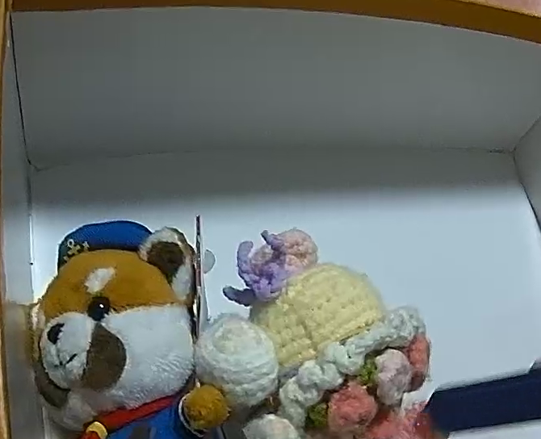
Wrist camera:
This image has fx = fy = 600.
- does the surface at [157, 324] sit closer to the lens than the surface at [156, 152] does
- yes
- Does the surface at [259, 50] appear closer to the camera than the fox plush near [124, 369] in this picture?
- no
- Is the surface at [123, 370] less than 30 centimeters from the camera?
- yes
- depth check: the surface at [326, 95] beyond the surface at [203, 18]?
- yes
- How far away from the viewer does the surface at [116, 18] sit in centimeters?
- 21.2 centimeters
